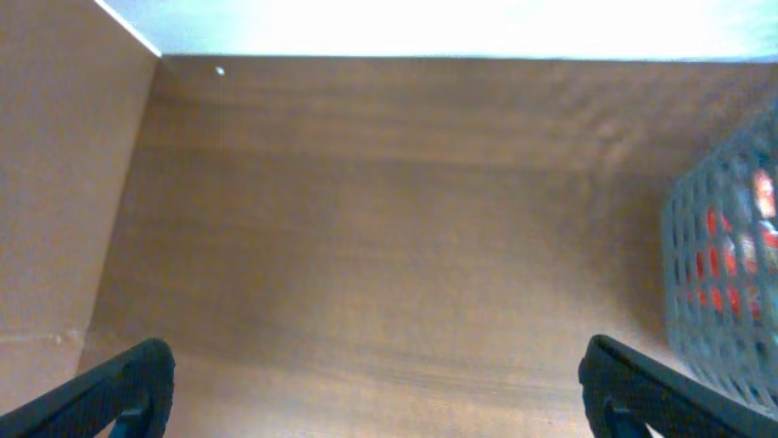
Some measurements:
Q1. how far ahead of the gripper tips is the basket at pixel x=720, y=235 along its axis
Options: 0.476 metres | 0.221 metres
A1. 0.221 metres

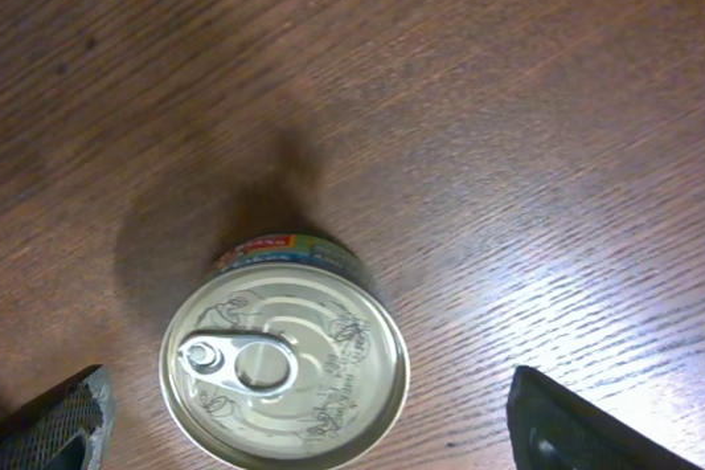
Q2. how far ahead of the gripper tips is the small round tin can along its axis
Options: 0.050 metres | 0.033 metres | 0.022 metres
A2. 0.033 metres

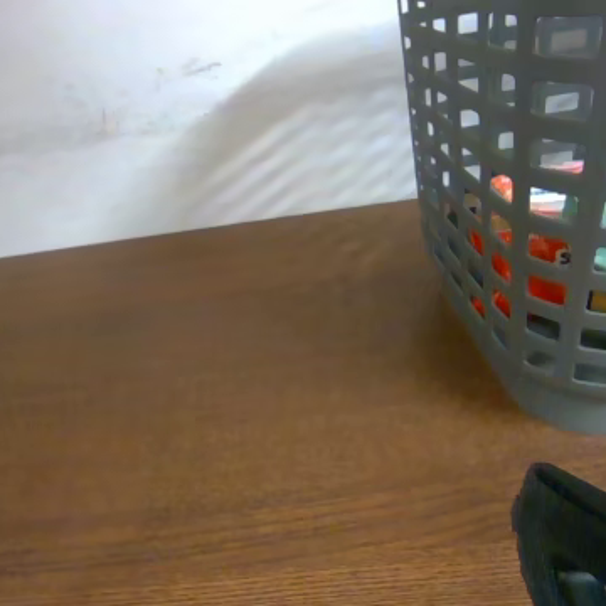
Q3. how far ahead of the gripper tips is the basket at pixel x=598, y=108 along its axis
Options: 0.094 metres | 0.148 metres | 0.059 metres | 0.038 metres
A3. 0.148 metres

